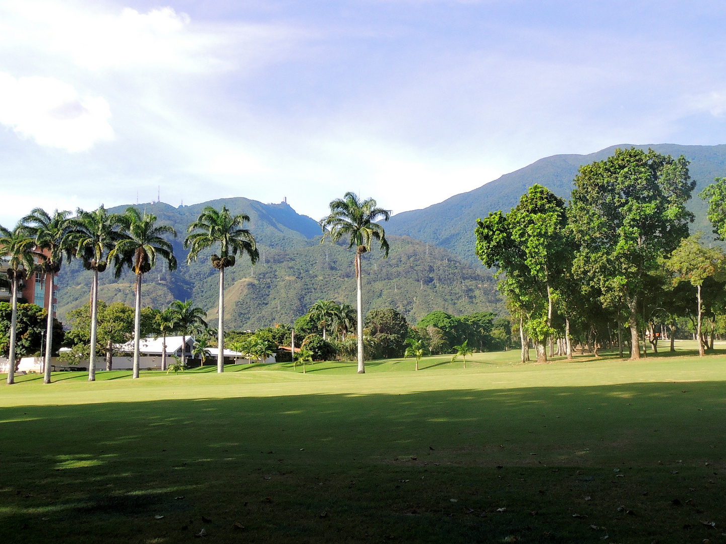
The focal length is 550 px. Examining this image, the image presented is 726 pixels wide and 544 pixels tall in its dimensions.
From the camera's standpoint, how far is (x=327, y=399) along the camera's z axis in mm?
23952

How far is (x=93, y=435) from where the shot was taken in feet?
45.8

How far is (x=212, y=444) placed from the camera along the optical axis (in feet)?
40.8

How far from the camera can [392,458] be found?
1035 cm

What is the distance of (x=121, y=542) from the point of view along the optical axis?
6.05 m

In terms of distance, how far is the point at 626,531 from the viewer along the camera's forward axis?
237 inches

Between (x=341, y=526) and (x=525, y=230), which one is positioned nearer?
(x=341, y=526)

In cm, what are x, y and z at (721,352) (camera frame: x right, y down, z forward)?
(3884, 878, 5695)

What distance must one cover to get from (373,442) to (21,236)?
5696 cm

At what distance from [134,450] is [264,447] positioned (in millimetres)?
2626

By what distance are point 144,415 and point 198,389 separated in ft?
59.9

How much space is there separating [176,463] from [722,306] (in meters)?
61.3

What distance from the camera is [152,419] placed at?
17598 millimetres

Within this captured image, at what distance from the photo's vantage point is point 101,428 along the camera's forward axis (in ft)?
50.3

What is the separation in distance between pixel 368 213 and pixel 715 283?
37178mm

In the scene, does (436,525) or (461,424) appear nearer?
(436,525)

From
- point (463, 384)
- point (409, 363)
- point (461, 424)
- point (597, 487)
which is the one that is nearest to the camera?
point (597, 487)

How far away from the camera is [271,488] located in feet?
26.6

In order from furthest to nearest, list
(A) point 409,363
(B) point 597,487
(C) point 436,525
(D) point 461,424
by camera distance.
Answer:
(A) point 409,363, (D) point 461,424, (B) point 597,487, (C) point 436,525

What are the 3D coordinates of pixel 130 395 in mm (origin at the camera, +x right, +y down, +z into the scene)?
(-12856, 6870, 31644)

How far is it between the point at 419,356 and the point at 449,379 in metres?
22.7

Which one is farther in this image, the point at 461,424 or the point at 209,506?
the point at 461,424

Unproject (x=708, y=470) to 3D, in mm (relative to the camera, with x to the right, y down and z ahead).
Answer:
(5496, 3162, 8380)
